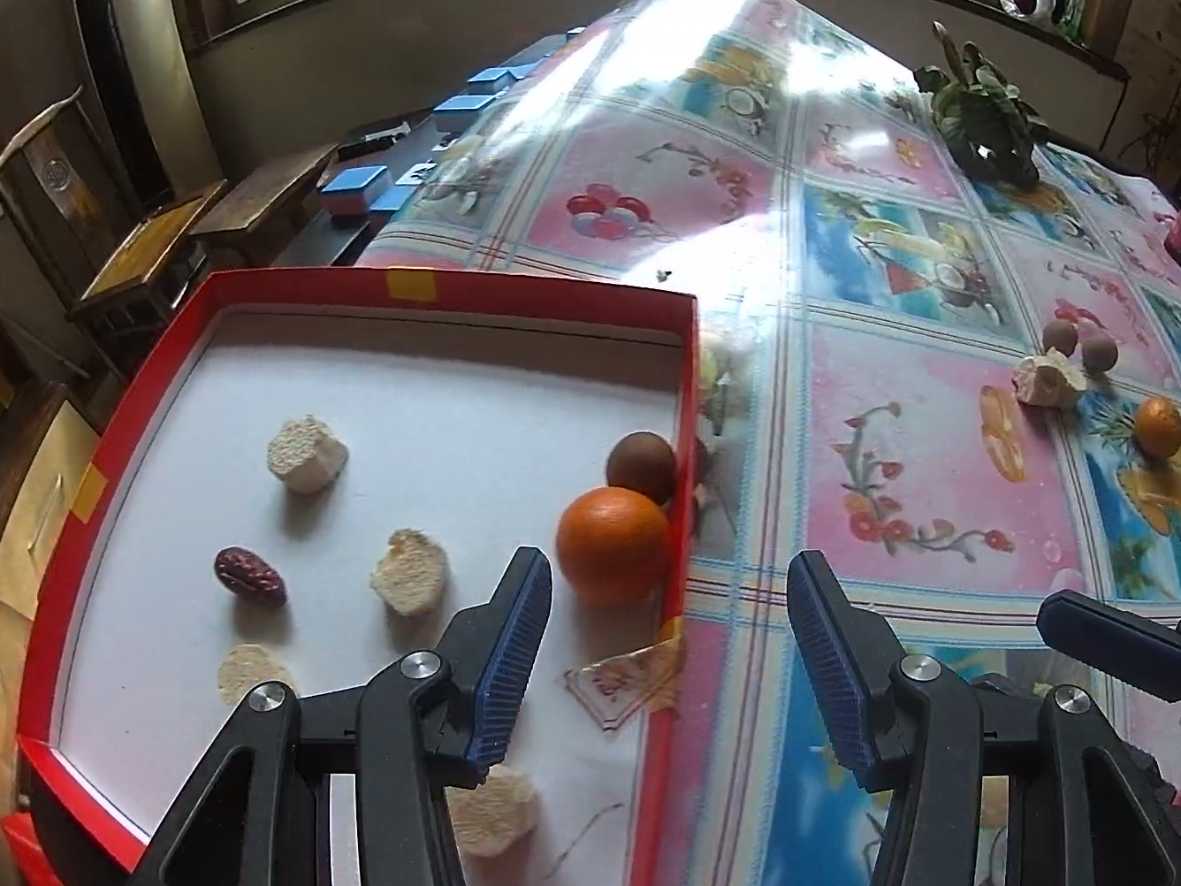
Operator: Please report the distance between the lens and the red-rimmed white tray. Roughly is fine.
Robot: 8 inches
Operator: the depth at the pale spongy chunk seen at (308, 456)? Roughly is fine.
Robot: 6 inches
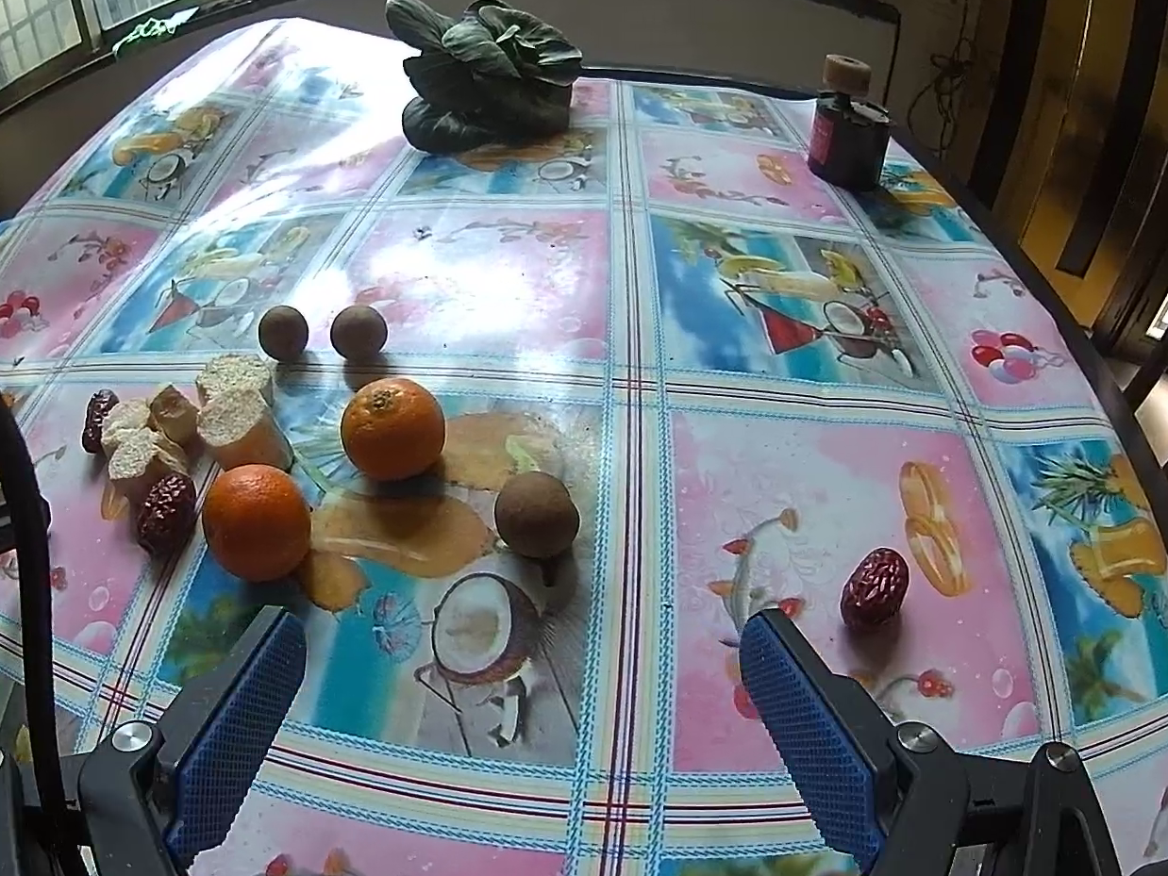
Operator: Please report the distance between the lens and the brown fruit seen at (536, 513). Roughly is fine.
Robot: 6 inches
